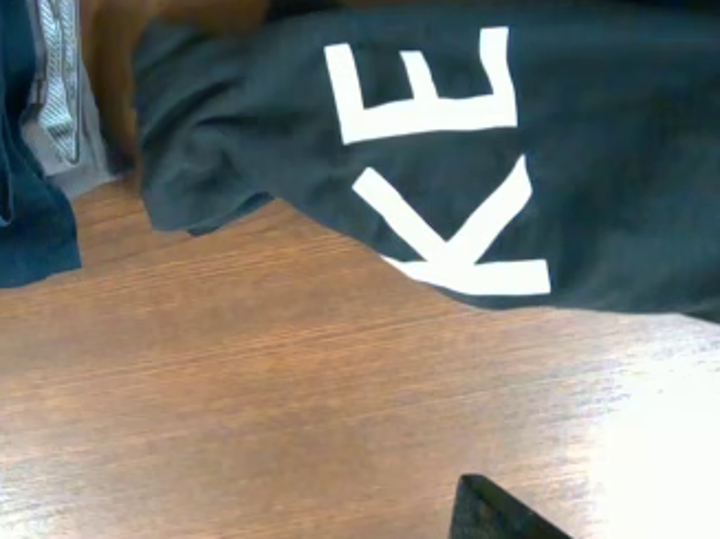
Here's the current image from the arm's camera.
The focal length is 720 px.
the spot at 549,137 range from camera: 34.0 cm
distance from camera to the spot at 49,245: 30.3 cm
nearer to lens (the spot at 324,47 / the spot at 441,333): the spot at 324,47
the spot at 212,113 camera range: 31.1 cm
the spot at 633,150 range from camera: 34.5 cm
